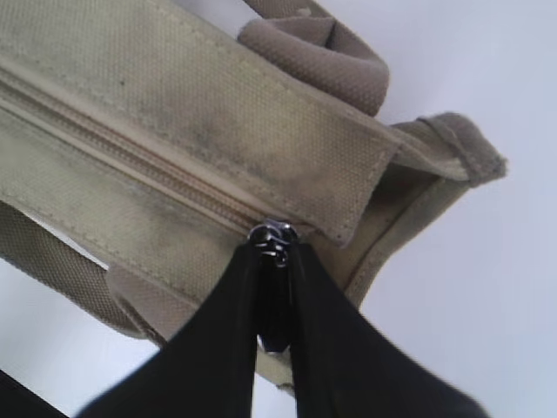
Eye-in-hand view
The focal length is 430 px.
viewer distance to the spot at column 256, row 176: 120 mm.
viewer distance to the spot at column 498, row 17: 275 mm.
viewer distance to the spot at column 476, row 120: 282 mm.
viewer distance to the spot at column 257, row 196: 121 mm.
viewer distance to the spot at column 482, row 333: 296 mm.
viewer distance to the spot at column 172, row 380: 63 mm.
